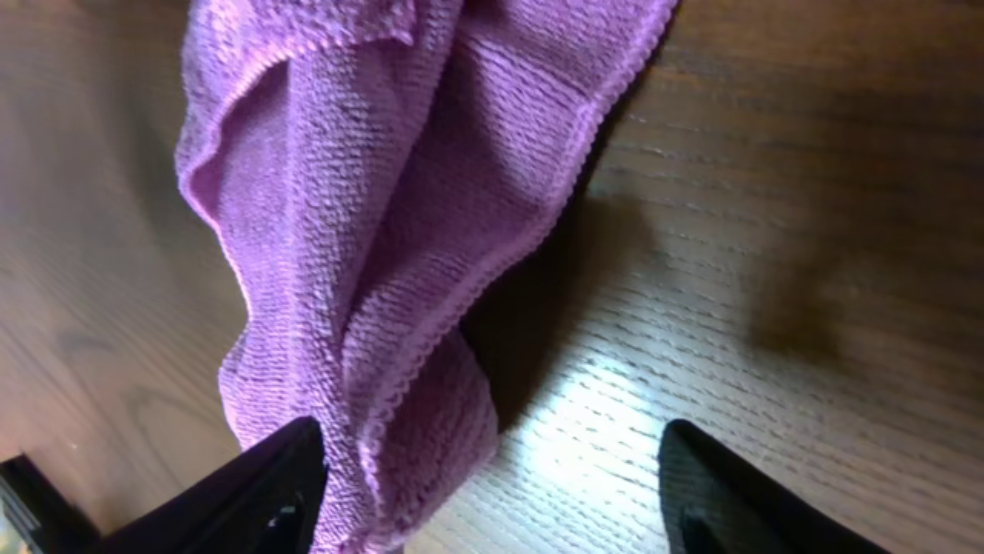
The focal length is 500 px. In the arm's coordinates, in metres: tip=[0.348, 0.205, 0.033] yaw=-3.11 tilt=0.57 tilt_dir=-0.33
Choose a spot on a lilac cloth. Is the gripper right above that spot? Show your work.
Lilac cloth: pixel (394, 116)
Where the gripper would land: (576, 371)
Error right in the picture ≈ -0.033 m
Error up in the picture ≈ 0.064 m
Picture right, in the arm's axes = (cos(yaw), sin(yaw)) = (cos(-3.11), sin(-3.11)) = (-1.000, -0.032)
Picture up, in the arm's axes = (-sin(yaw), cos(yaw)) = (0.032, -1.000)
Move = error right × picture right + error up × picture up = -0.033 × (-1.000, -0.032) + 0.064 × (0.032, -1.000) = (0.035, -0.063) m
Goal = tip + move = (0.348, 0.205) + (0.035, -0.063) = (0.383, 0.142) m
Length of the move = √(0.035² + (-0.063)²) = 0.072 m
Lined up (within 0.02 m)? 0.072 ≥ 0.02, so no
